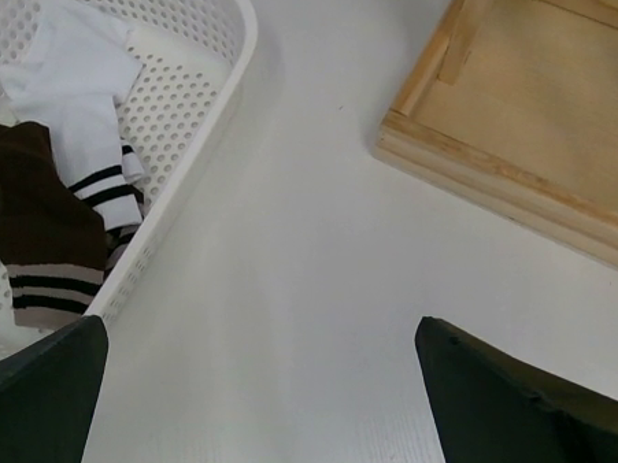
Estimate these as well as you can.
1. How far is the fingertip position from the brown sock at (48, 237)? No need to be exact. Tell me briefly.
12in from the fingertips.
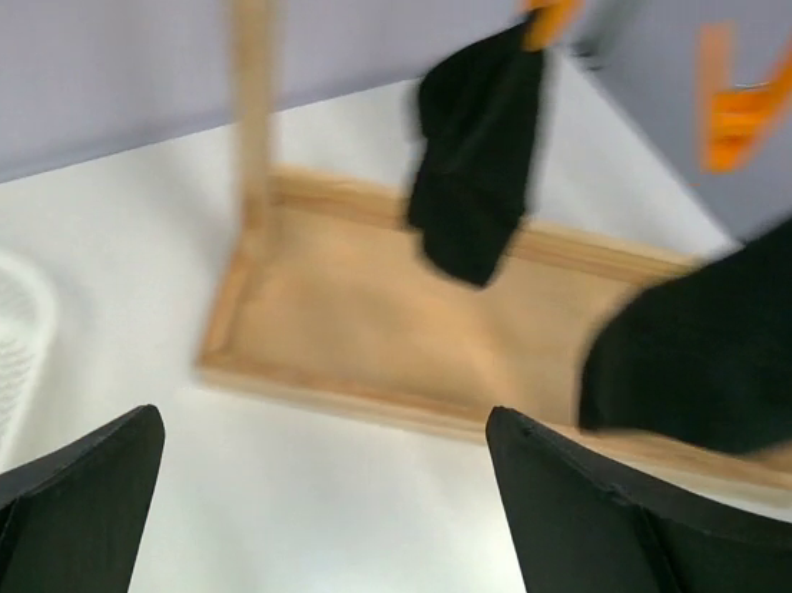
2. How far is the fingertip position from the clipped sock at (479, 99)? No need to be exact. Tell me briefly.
7in from the fingertips.
